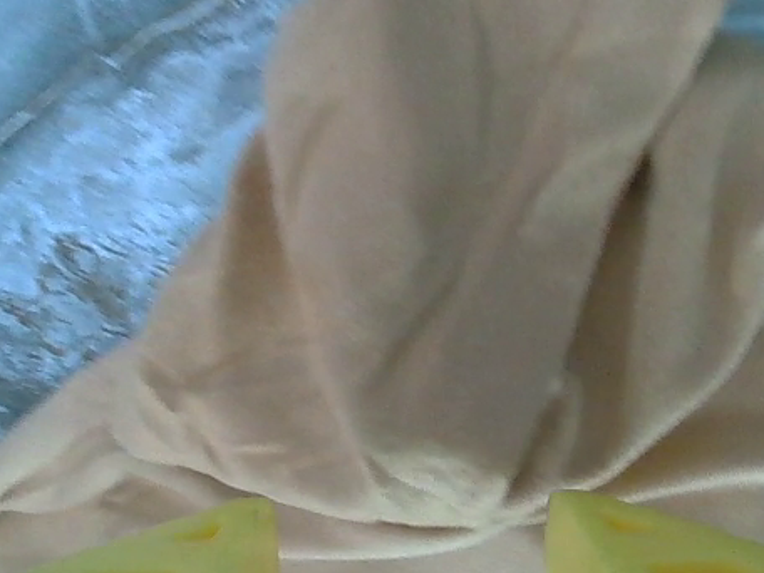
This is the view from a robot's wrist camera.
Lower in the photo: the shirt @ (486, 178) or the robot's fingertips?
the robot's fingertips
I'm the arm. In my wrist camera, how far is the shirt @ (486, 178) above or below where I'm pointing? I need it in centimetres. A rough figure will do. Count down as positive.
-4
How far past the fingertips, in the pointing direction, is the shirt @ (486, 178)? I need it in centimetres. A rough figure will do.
4
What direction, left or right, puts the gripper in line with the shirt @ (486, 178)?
right
